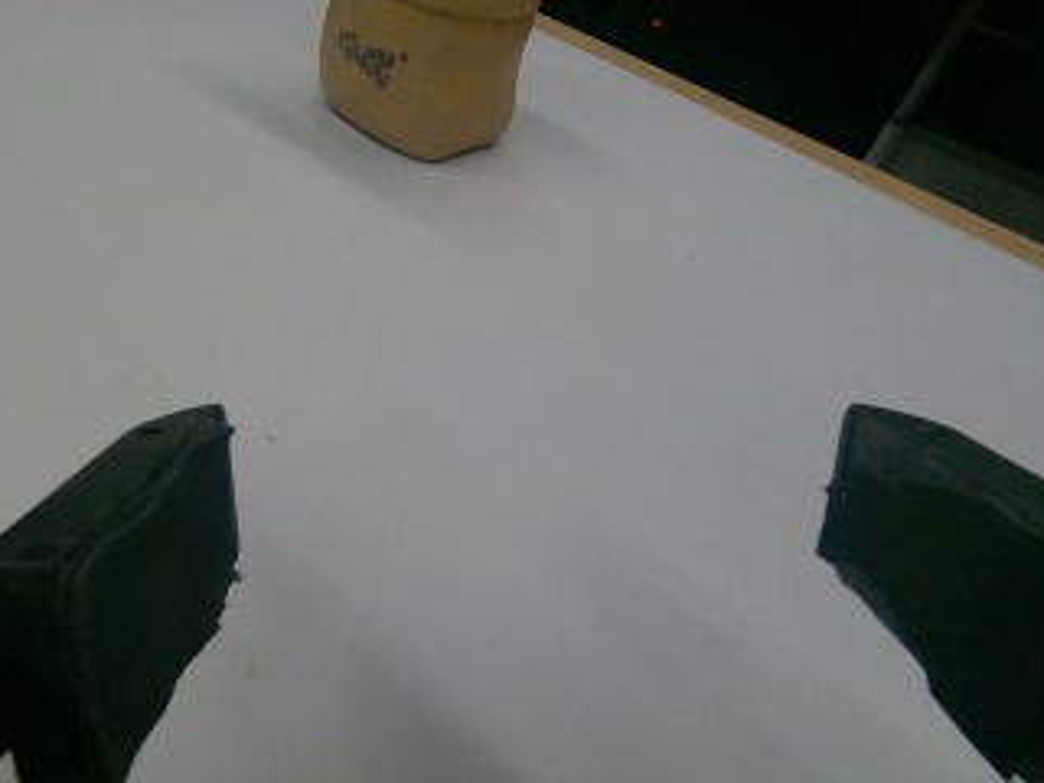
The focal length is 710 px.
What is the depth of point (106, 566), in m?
0.062
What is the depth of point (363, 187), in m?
0.269
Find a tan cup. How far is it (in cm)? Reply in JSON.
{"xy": [429, 73], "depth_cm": 26.6}
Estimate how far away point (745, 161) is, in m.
0.364
